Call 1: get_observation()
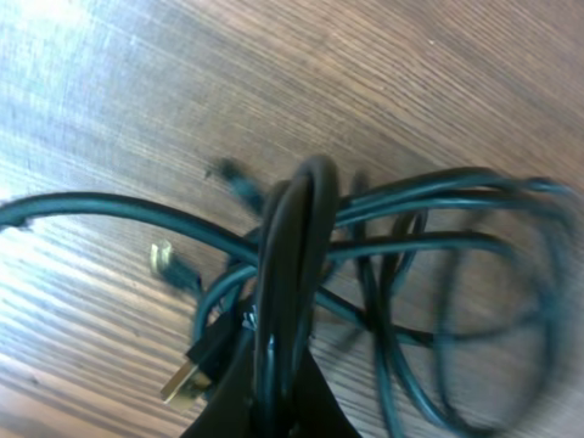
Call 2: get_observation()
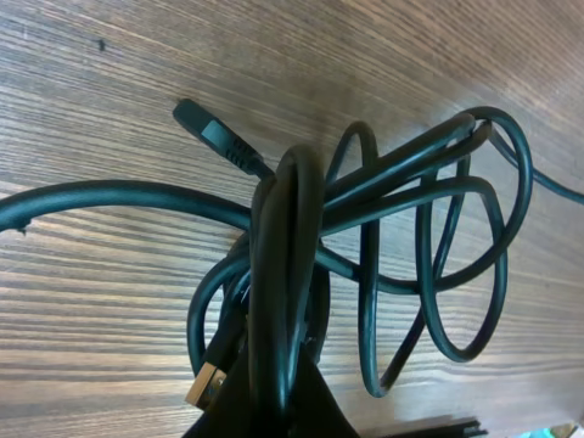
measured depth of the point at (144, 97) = 16.8 cm
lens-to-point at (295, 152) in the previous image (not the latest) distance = 20.6 cm
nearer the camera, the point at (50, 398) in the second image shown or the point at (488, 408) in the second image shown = the point at (50, 398) in the second image shown
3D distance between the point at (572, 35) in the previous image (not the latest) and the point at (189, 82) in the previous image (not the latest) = 20.0 cm
